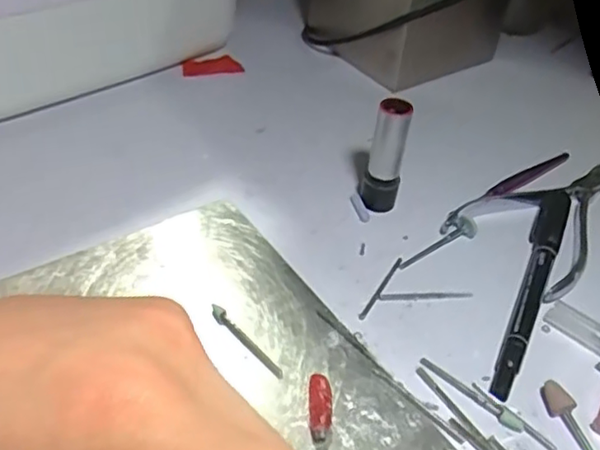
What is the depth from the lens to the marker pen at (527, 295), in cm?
29.5
